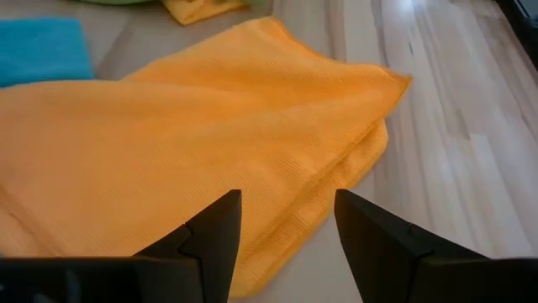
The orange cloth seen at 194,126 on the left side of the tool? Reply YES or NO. YES
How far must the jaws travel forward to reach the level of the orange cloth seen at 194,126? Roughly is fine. Estimated 4 inches.
